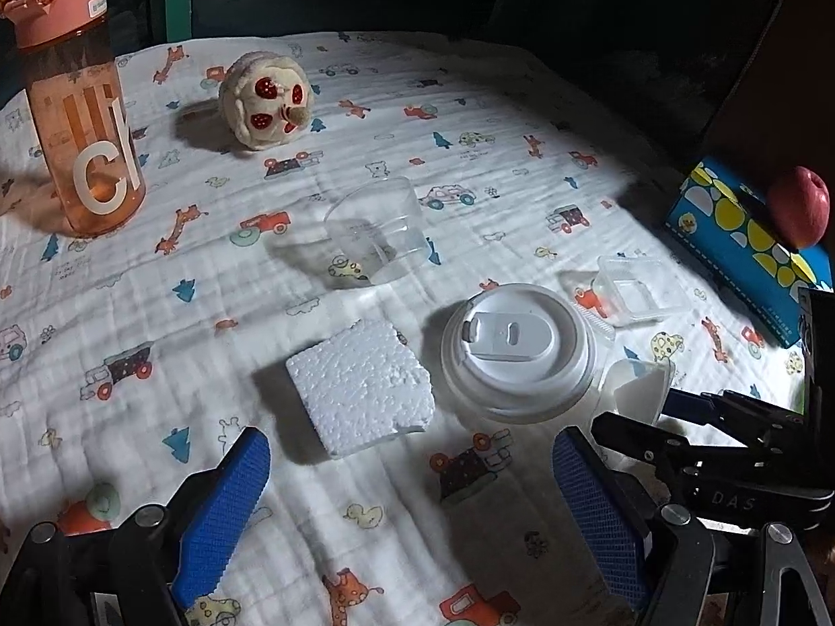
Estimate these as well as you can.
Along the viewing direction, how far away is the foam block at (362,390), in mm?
202 millimeters
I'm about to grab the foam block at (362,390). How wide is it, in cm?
6.2 centimeters
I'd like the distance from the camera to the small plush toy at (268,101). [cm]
29.2 centimeters
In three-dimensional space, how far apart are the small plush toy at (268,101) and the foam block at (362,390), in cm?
25.1 centimeters
